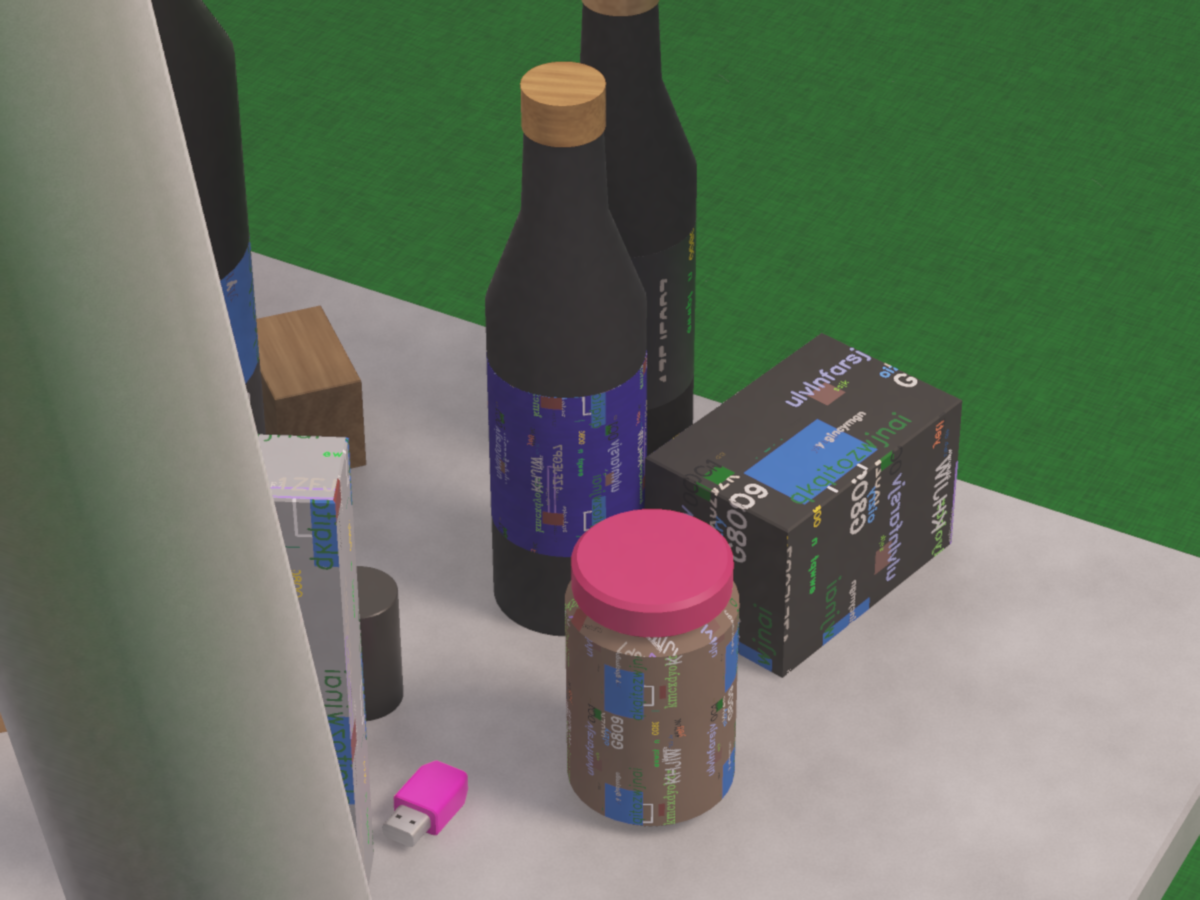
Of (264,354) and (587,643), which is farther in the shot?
(264,354)

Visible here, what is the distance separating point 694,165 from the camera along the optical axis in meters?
1.32

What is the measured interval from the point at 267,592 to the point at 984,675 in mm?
572

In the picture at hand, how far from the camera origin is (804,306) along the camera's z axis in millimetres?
2707

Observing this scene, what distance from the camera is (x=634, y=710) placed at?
118.6 centimetres

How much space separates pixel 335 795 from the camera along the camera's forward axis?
83.2cm

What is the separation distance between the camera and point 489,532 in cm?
136.3

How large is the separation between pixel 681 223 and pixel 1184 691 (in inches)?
10.40

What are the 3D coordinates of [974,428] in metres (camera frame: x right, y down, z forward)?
(0.285, -0.016, 2.577)

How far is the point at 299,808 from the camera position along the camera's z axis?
2.662 ft

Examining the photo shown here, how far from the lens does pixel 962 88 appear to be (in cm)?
297.1

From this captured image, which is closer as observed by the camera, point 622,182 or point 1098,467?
point 622,182

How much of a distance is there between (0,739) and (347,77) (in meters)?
1.78

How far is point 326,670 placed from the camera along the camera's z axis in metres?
1.12

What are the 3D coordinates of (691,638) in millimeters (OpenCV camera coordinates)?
(32, 65, 1174)

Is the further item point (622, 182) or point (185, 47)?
point (622, 182)

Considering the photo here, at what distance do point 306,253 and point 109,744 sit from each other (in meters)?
2.02
